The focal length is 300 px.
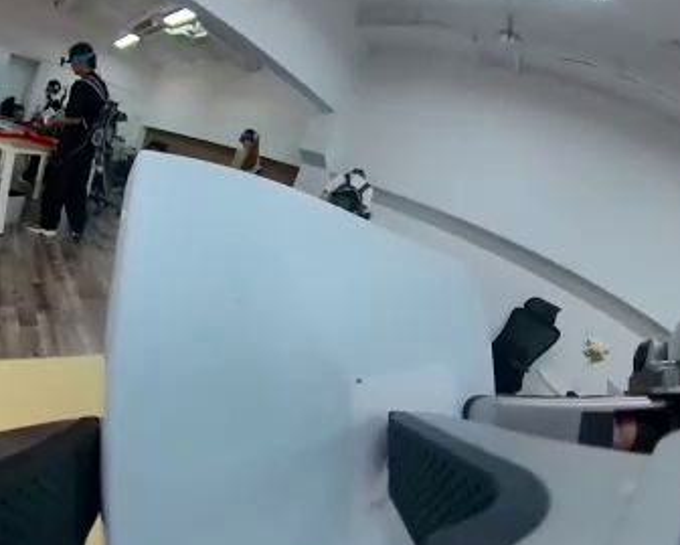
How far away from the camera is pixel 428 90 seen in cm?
324.4

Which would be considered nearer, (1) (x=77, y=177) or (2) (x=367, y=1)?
(1) (x=77, y=177)

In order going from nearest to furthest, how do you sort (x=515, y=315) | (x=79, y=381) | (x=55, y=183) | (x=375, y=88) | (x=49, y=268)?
(x=79, y=381) < (x=49, y=268) < (x=55, y=183) < (x=515, y=315) < (x=375, y=88)

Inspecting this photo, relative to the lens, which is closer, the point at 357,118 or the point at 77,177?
the point at 77,177

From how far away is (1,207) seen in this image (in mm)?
1420

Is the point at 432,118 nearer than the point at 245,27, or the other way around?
the point at 245,27

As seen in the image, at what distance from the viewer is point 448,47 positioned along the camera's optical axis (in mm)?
3037

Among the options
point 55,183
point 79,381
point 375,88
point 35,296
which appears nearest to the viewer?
point 79,381

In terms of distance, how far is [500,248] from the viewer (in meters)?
3.011

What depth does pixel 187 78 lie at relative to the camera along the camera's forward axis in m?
5.276

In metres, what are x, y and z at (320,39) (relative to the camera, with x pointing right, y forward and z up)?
(-0.071, 2.832, 2.465)

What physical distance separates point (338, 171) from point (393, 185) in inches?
28.95

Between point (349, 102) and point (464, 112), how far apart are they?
1391 mm

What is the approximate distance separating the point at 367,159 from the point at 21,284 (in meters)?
3.549

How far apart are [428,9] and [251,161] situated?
8.613 feet

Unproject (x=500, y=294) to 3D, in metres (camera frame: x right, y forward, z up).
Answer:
(1.583, 3.005, -0.211)

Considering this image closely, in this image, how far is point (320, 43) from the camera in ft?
9.389

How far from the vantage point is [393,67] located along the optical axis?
3.413m

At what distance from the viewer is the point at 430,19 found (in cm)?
278.9

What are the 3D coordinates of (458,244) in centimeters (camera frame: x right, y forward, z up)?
(121.4, 318.7, 28.4)

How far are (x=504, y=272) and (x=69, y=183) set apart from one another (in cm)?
412.2

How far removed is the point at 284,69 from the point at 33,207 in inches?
121.82

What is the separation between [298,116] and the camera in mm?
4171
